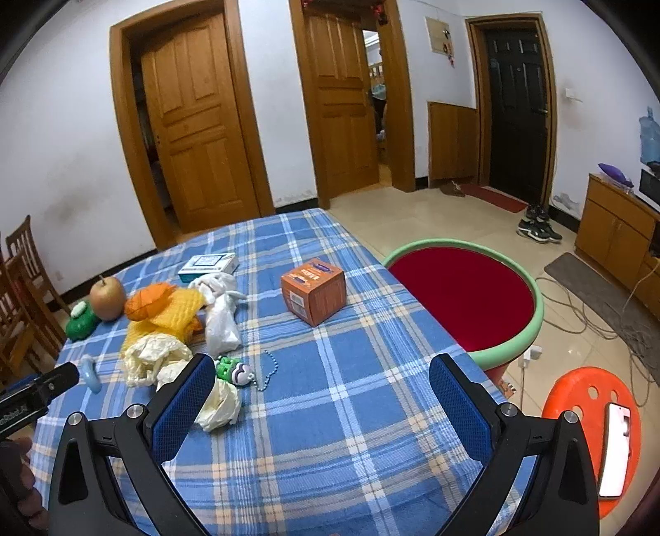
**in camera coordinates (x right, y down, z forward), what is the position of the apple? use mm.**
-326, 19, 277

